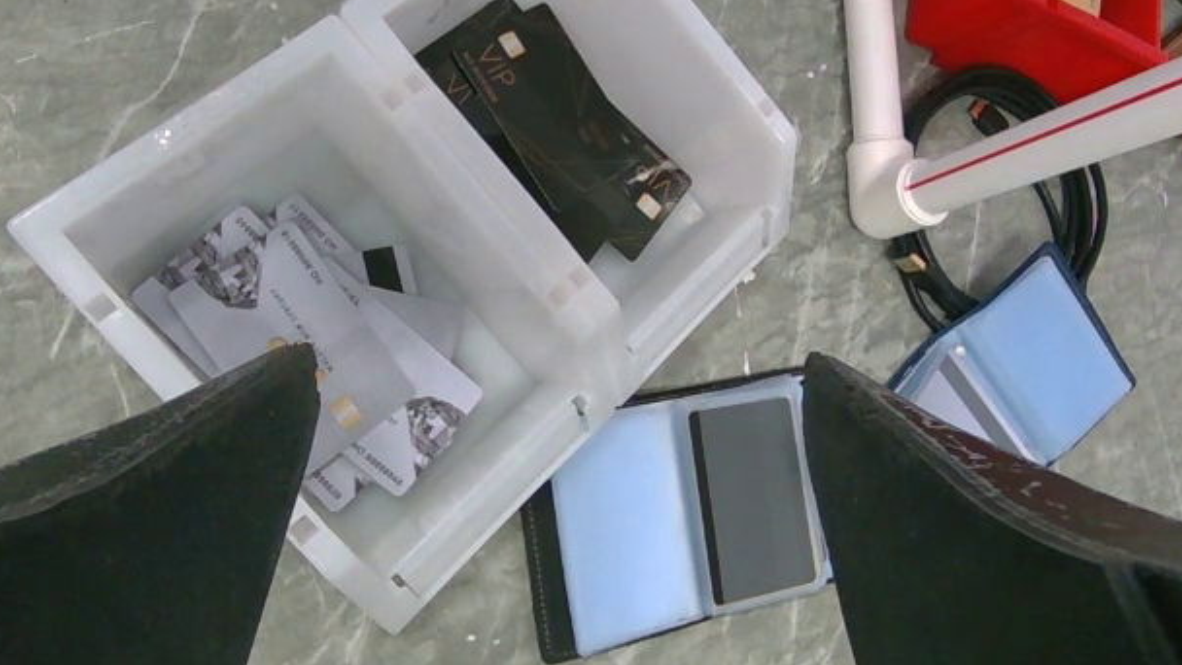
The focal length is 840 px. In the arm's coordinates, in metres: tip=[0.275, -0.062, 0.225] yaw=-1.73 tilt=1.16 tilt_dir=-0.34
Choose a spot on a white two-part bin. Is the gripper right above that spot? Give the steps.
White two-part bin: at (333, 127)
Where the gripper would land: (389, 423)
Error right in the image ≈ -0.031 m
Error up in the image ≈ 0.113 m
Image right, in the arm's axes = (cos(yaw), sin(yaw)) = (cos(-1.73), sin(-1.73)) = (-0.159, -0.987)
Image up, in the arm's axes = (-sin(yaw), cos(yaw)) = (0.987, -0.159)
Move = error right × image right + error up × image up = -0.031 × (-0.159, -0.987) + 0.113 × (0.987, -0.159) = (0.116, 0.013) m
Goal = tip + move = (0.275, -0.062) + (0.116, 0.013) = (0.391, -0.049) m
Distance to move = √(0.116² + 0.013²) = 0.117 m
Lined up (within 0.02 m)? 0.117 ≥ 0.02, so no
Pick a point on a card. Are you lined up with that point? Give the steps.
Card: at (275, 302)
Where the gripper would land: (389, 423)
Error right in the image ≈ -0.047 m
Error up in the image ≈ 0.044 m
Image right, in the arm's axes = (cos(yaw), sin(yaw)) = (cos(-1.73), sin(-1.73)) = (-0.159, -0.987)
Image up, in the arm's axes = (-sin(yaw), cos(yaw)) = (0.987, -0.159)
Move = error right × image right + error up × image up = -0.047 × (-0.159, -0.987) + 0.044 × (0.987, -0.159) = (0.051, 0.039) m
Goal = tip + move = (0.275, -0.062) + (0.051, 0.039) = (0.326, -0.023) m
Distance to move = √(0.051² + 0.039²) = 0.064 m
Lined up (within 0.02 m)? 0.064 ≥ 0.02, so no
